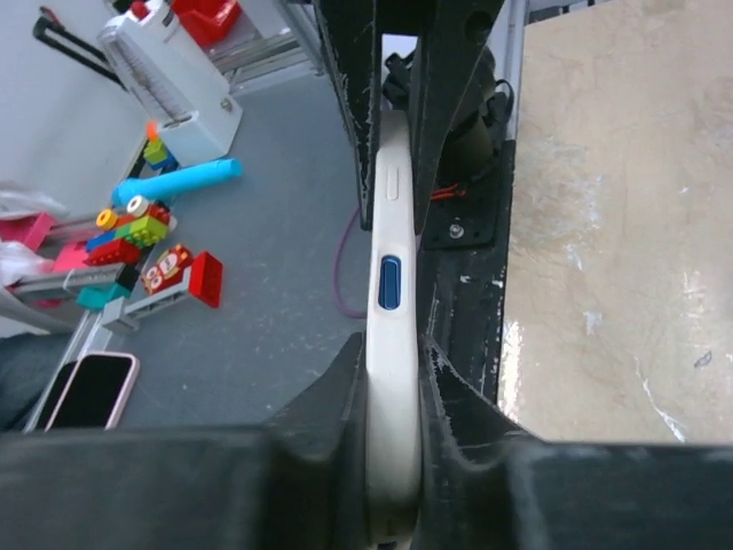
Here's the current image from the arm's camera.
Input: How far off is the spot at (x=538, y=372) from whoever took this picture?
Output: Looks like 369 millimeters.
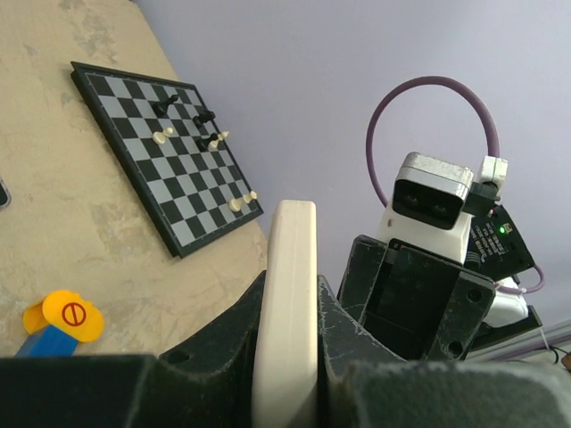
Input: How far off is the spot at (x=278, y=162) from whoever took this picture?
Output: Looks like 841 millimeters.
